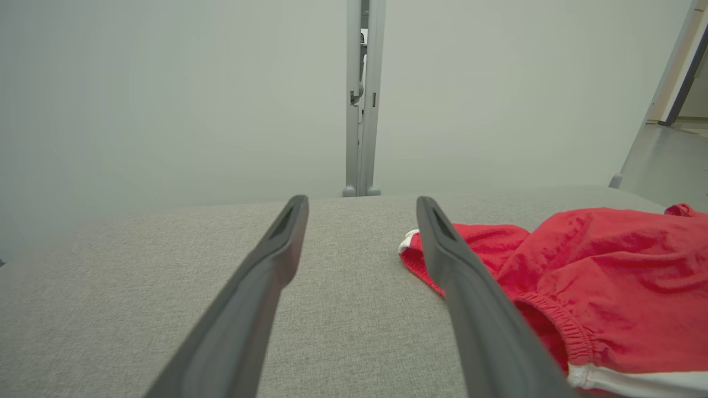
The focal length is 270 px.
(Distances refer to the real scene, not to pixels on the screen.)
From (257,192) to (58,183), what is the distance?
0.480 m

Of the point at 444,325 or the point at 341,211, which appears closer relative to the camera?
the point at 444,325

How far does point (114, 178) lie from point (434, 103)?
2.754 feet

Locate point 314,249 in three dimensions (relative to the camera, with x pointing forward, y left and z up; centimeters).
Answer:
(32.4, 4.7, -7.0)

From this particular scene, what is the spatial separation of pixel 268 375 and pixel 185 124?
2.066 feet

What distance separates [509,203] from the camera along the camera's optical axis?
0.453 metres

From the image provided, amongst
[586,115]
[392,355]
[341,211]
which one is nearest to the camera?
[392,355]

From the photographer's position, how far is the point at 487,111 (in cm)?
74.8

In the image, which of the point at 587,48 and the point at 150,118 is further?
the point at 587,48

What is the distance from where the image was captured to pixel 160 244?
0.328 meters

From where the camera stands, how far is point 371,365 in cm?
20.5

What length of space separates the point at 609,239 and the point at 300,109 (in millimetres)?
619

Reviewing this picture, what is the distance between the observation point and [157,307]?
0.803ft

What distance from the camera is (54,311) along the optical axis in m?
0.238

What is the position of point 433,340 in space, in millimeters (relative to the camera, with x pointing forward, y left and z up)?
(223, -67, -126)

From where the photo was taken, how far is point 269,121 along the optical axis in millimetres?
672

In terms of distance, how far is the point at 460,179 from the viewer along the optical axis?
83.4 centimetres

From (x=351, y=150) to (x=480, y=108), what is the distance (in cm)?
37.3

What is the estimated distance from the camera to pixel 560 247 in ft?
0.853

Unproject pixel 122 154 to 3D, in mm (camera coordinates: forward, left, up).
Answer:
(638, 560, 87)

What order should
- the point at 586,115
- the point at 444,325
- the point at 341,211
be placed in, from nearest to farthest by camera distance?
the point at 444,325, the point at 341,211, the point at 586,115

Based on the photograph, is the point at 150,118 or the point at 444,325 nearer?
the point at 444,325

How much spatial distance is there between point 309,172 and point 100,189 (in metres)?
0.529
